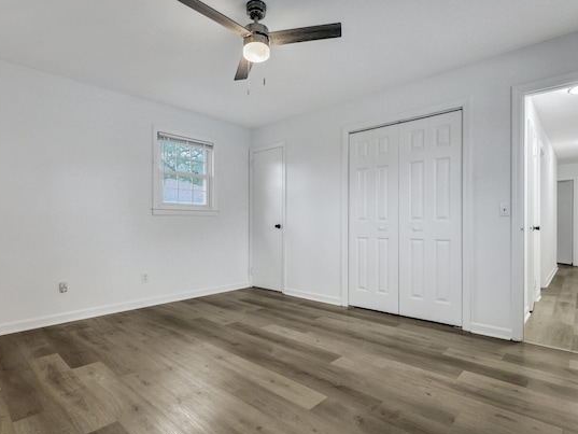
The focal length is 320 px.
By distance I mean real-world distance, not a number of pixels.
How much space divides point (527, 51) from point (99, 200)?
438 cm

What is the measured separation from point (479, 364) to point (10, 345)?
3.76 m

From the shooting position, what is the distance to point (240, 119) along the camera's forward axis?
4733 millimetres

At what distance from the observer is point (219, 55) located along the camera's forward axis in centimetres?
292

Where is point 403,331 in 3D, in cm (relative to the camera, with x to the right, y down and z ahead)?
(108, 109, 313)

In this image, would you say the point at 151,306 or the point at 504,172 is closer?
the point at 504,172

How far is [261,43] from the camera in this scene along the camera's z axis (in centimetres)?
219

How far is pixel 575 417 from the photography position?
177 cm

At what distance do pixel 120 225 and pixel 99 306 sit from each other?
3.03 ft

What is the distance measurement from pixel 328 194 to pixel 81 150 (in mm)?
2910

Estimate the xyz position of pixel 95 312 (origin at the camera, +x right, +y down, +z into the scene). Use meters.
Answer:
(-2.13, 1.05, 3.46)

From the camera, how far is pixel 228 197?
4921 mm

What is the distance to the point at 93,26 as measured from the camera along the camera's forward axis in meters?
2.46

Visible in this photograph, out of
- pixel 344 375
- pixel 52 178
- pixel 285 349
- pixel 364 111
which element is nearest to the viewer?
pixel 344 375

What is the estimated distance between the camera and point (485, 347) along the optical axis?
2742mm

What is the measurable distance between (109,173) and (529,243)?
462 centimetres

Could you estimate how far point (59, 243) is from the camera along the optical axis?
325cm

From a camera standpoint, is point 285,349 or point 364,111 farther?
point 364,111

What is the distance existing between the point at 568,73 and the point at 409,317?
255cm

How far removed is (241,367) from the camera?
2300mm

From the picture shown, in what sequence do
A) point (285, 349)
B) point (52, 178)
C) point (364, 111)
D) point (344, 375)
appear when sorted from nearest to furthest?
point (344, 375), point (285, 349), point (52, 178), point (364, 111)

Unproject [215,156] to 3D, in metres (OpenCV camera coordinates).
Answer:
(-1.08, -0.88, 4.73)

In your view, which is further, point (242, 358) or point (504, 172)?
point (504, 172)
